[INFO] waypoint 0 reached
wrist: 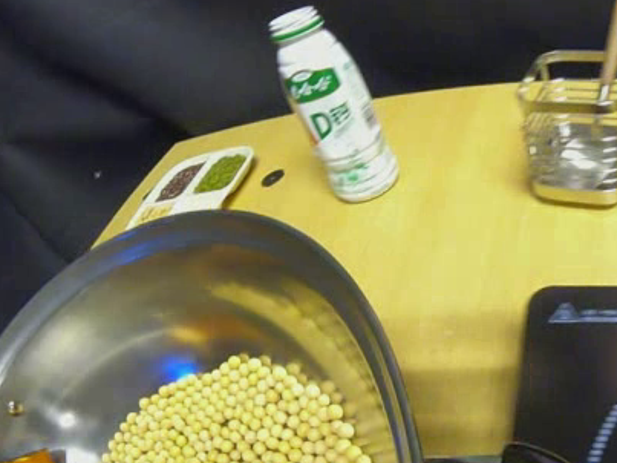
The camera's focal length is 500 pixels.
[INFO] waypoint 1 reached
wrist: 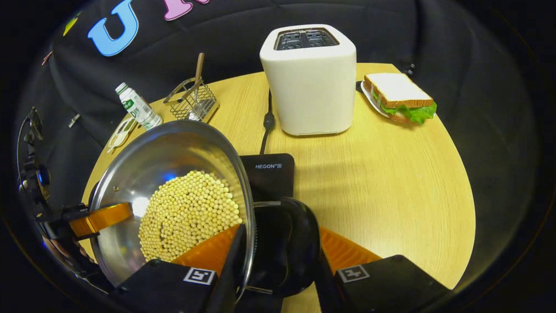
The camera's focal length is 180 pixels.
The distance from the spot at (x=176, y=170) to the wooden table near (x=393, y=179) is 307 millimeters.
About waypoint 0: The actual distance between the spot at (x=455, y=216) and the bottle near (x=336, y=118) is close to 137 millimeters.
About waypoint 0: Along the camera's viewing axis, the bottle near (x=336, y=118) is 406 millimeters out.
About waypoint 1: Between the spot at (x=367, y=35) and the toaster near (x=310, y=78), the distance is 544 millimeters.
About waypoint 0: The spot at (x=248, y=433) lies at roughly 210 millimeters from the camera.
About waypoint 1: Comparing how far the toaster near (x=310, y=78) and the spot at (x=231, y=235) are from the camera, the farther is the toaster near (x=310, y=78).
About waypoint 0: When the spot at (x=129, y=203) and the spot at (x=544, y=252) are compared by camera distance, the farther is the spot at (x=129, y=203).
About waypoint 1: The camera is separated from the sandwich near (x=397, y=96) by 229 millimeters.
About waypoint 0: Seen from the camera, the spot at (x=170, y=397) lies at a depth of 248 millimeters.
